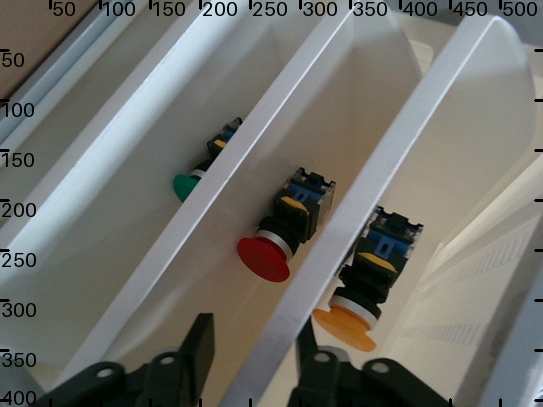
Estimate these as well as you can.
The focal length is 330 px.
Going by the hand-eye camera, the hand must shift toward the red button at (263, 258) up.
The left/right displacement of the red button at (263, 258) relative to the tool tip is 0.3 centimeters to the right.
